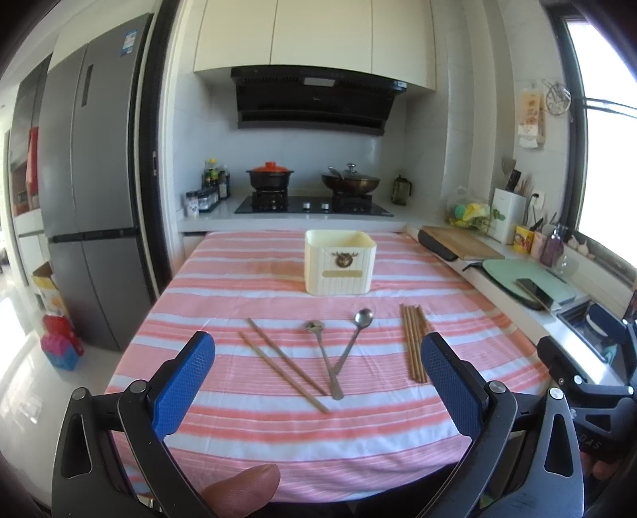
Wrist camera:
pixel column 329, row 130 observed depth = 4.5 ft
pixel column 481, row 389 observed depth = 0.2 ft
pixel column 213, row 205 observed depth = 3.8 ft
